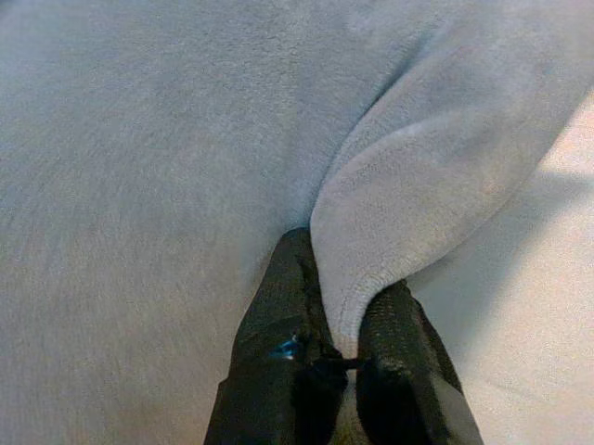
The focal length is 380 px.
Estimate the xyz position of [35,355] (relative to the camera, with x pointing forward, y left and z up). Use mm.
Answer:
(78, 53, -28)

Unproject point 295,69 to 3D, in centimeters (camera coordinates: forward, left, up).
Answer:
(9.2, 0.0, 3.7)

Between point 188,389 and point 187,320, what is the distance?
0.015 metres

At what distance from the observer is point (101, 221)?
0.081m

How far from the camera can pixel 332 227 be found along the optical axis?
78 millimetres

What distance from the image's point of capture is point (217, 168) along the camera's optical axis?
0.284ft

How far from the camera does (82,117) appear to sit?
0.085m

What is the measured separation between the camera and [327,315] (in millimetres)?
66

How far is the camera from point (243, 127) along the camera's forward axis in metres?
0.089

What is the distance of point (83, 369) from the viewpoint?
80 mm

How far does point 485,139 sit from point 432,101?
1.5cm

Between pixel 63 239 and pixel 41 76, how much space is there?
0.037m

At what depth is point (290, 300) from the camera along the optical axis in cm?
6.7

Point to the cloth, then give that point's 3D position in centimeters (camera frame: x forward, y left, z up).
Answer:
(409, 186), at (7.7, -2.4, 0.7)
